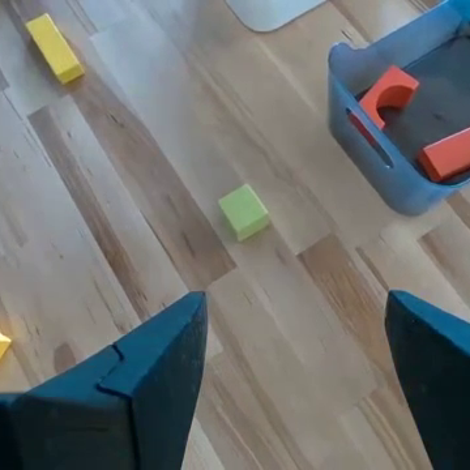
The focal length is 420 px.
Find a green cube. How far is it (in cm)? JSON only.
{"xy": [243, 208], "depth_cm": 33.4}
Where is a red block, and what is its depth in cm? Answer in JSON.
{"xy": [449, 157], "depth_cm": 35.8}
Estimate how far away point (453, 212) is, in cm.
36.0
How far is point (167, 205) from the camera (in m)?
0.365
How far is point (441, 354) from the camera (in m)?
0.079
